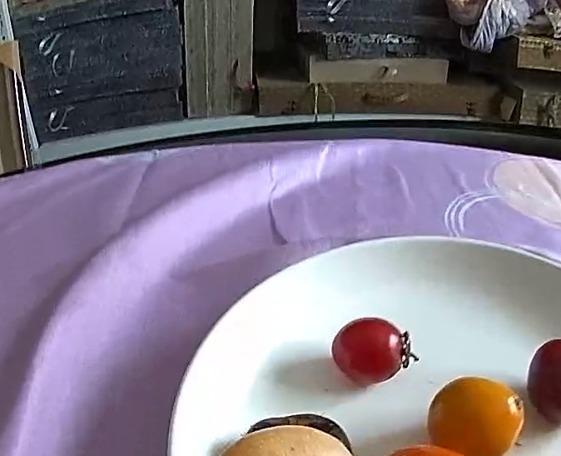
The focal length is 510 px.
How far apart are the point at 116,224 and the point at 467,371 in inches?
11.02

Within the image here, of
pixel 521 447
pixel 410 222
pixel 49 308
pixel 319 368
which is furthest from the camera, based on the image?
pixel 410 222

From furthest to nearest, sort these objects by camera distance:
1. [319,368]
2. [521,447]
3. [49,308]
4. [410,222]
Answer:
1. [410,222]
2. [49,308]
3. [319,368]
4. [521,447]

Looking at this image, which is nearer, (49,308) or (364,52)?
(49,308)

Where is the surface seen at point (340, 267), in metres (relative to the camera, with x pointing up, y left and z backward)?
(-0.021, -0.032, -0.272)

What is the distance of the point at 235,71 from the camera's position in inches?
48.38

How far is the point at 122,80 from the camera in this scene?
1179mm

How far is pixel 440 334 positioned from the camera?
0.843ft

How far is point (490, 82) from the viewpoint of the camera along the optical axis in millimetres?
1252

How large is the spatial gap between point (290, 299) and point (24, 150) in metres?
1.070

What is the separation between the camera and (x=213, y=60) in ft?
3.955

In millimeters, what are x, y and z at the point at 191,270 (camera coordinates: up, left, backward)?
(-27, 57, -328)

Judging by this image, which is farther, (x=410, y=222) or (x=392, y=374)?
(x=410, y=222)

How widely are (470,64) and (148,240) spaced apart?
3.740ft

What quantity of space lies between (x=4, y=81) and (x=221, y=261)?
0.981 m

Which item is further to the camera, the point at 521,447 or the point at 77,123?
the point at 77,123

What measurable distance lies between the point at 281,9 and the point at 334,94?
27.5cm

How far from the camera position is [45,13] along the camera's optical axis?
1059 millimetres

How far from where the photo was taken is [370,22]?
1.156 metres

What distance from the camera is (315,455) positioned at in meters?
0.105

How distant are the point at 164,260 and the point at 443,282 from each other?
17.3cm

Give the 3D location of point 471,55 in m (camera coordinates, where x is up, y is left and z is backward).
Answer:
(0.465, -0.466, -1.196)

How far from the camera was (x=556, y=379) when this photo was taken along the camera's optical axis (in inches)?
7.71
